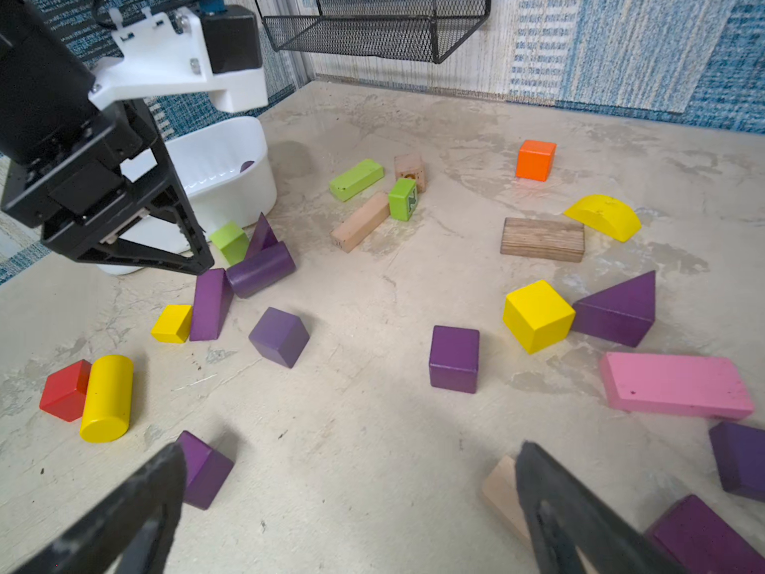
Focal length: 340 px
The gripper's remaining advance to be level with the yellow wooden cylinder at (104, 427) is 11.2 cm.
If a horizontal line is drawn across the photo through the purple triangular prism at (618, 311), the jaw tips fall below it.
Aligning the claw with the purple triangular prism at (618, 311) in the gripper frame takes 16.3 cm to the right and 2.3 cm down.
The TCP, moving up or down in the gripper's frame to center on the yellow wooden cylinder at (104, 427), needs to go 11.6 cm down.
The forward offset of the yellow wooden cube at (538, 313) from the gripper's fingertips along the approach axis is 12.4 cm.
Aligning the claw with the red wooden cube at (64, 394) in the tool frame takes 22.9 cm to the left and 10.8 cm down.
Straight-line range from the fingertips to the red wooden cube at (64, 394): 28.6 cm.
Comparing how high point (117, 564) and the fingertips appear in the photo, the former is lower.
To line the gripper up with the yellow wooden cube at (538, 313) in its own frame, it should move 12.0 cm to the right and 3.0 cm down.
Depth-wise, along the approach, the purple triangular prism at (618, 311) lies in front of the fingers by 11.6 cm.
